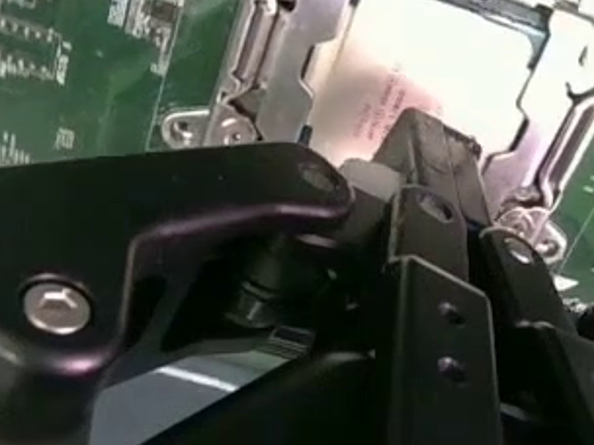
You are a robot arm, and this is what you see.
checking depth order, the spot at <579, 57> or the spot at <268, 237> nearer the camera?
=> The spot at <268, 237>, it seems.
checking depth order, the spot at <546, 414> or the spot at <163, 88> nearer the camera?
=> The spot at <546, 414>, it seems.
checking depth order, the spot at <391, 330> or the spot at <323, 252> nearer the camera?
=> The spot at <391, 330>, it seems.
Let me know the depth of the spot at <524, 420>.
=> Its depth is about 3.7 inches.
